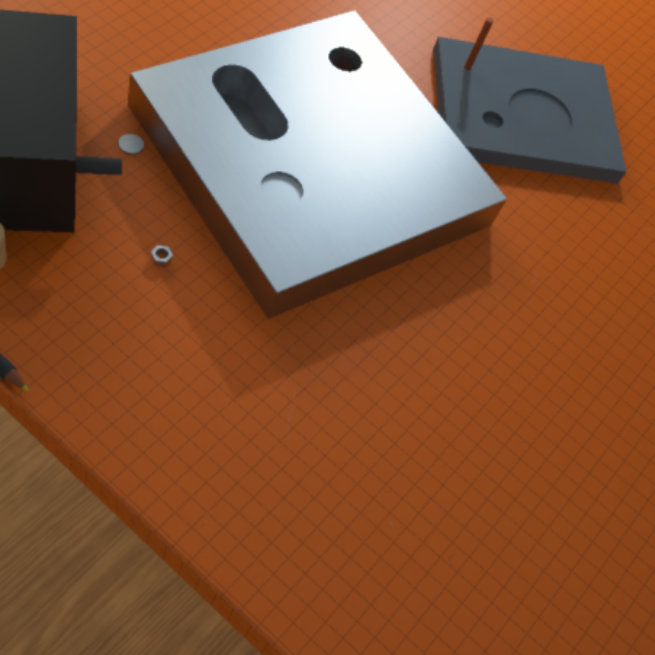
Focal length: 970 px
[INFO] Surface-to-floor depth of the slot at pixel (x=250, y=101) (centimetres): 3.1
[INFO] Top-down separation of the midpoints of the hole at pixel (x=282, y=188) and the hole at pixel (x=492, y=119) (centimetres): 21.0
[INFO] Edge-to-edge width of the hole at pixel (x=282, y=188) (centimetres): 3.0
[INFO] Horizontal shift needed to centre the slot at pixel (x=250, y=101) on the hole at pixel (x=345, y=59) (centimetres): 9.5
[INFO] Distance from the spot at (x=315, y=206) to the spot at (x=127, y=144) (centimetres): 15.0
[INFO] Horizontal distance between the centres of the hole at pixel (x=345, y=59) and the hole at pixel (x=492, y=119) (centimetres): 12.8
